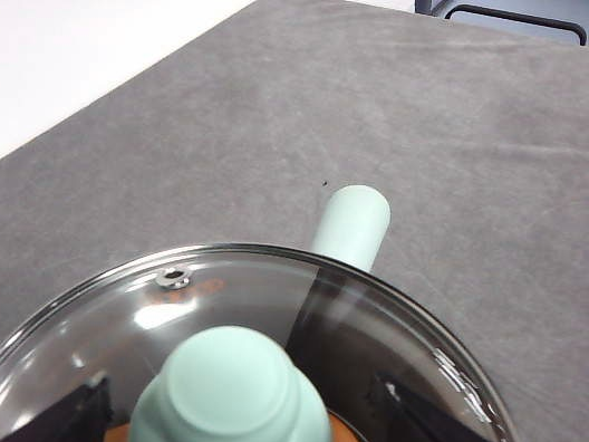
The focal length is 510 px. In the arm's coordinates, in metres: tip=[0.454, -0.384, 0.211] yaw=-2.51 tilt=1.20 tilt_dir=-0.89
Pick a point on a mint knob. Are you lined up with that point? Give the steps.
Mint knob: pixel (231, 430)
Where the gripper would land if lowered straight down: (244, 390)
Offset right in the picture ≈ -0.001 m
Offset up in the picture ≈ -0.017 m
Picture right, in the arm's axes = (cos(yaw), sin(yaw)) = (cos(-2.51), sin(-2.51)) = (-0.807, -0.590)
Picture up, in the arm's axes = (-sin(yaw), cos(yaw)) = (0.590, -0.807)
Move = offset right × picture right + offset up × picture up = -0.001 × (-0.807, -0.590) + (-0.017) × (0.590, -0.807) = (-0.009, 0.014) m
Goal = tip + move = (0.454, -0.384) + (-0.009, 0.014) = (0.445, -0.370) m
Length of the move = √((-0.009)² + 0.014²) = 0.017 m
Lined up (within 0.02 m)? 0.017 < 0.02, so yes
